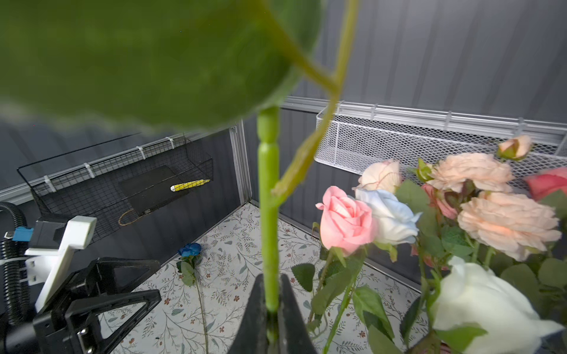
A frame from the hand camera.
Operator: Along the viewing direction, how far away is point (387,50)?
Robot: 43.3 cm.
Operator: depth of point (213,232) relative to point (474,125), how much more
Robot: 44.1 cm.
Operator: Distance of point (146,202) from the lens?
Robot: 52.9 cm.
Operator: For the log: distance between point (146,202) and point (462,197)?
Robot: 64.0 cm.
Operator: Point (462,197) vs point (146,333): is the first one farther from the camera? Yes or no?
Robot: No.
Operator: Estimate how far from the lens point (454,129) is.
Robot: 39.1 cm.
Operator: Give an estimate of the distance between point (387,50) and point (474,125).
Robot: 22.0 cm.
